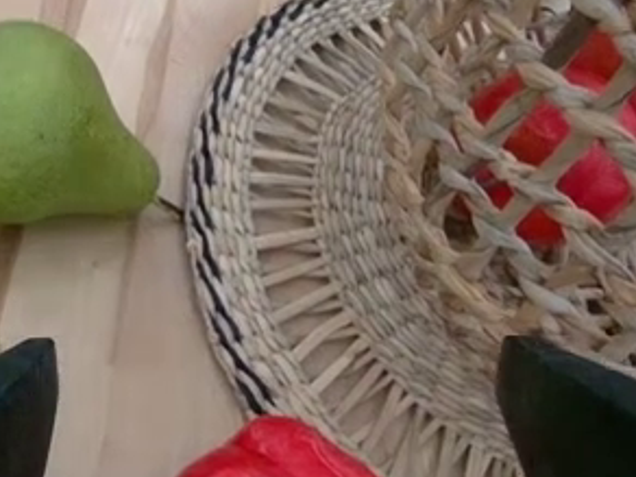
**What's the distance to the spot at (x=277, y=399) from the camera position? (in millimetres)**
The depth is 280 millimetres.

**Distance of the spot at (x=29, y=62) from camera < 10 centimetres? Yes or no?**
no

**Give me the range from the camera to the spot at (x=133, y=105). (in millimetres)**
It's about 333 millimetres away.

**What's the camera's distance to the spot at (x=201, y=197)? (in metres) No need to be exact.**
0.32 metres, roughly.

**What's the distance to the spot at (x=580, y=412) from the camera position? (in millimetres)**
It's about 91 millimetres away.

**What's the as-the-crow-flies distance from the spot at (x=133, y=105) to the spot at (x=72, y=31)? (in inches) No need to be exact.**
Best guess: 2 inches.

